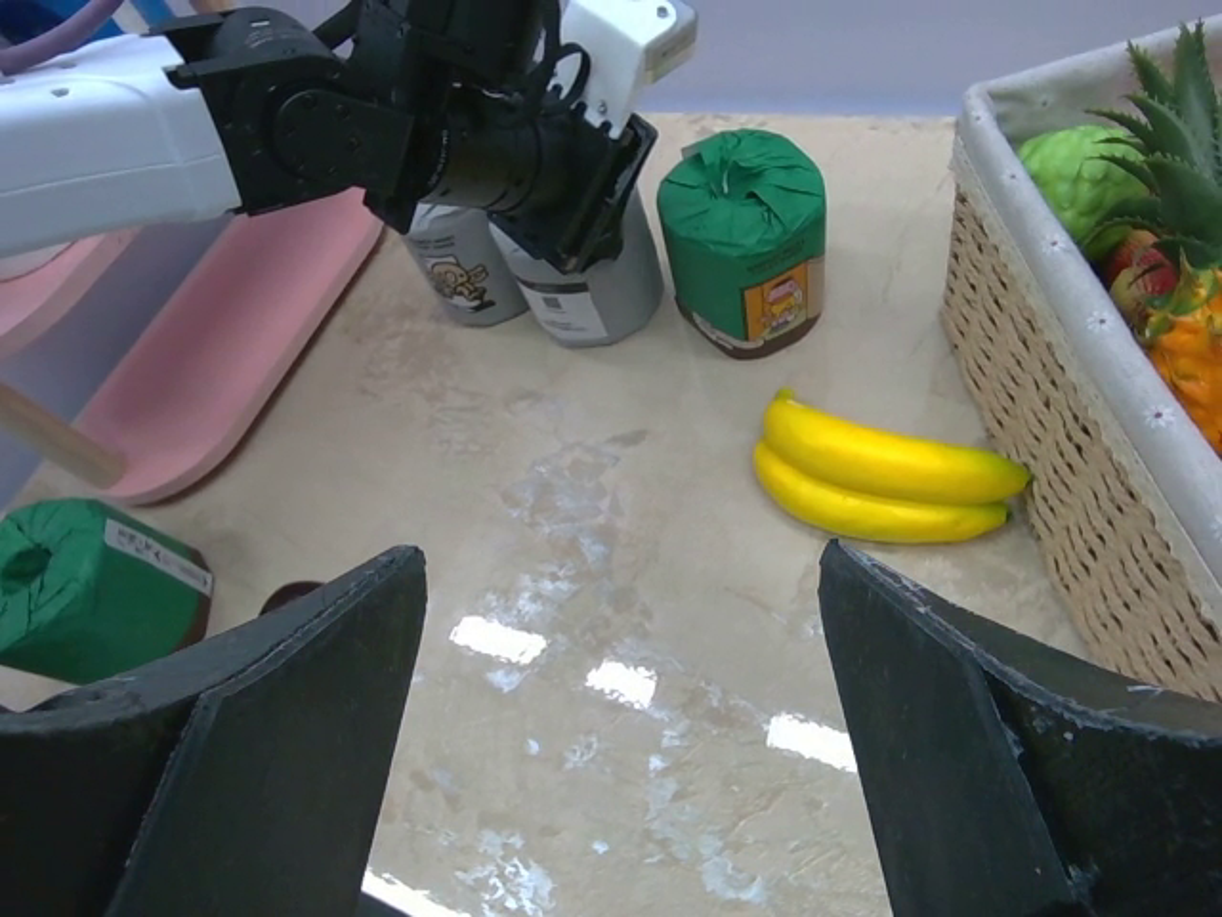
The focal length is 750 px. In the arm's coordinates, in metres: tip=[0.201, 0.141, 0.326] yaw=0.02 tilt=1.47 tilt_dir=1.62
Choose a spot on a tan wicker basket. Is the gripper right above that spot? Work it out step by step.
Tan wicker basket: at (1127, 495)
Going straight down, the gripper lands at: (770, 817)
Error right in the image ≈ 0.174 m
Error up in the image ≈ 0.101 m
Image right, in the arm's axes = (cos(yaw), sin(yaw)) = (cos(0.02), sin(0.02)) = (1.000, 0.020)
Image up, in the arm's axes = (-sin(yaw), cos(yaw)) = (-0.020, 1.000)
Move = error right × image right + error up × image up = 0.174 × (1.000, 0.020) + 0.101 × (-0.020, 1.000) = (0.172, 0.104) m
New position = tip + move = (0.201, 0.141) + (0.172, 0.104) = (0.373, 0.245) m
Distance to move = √(0.172² + 0.104²) = 0.201 m
Lined up (within 0.02 m)? 0.201 ≥ 0.02, so no
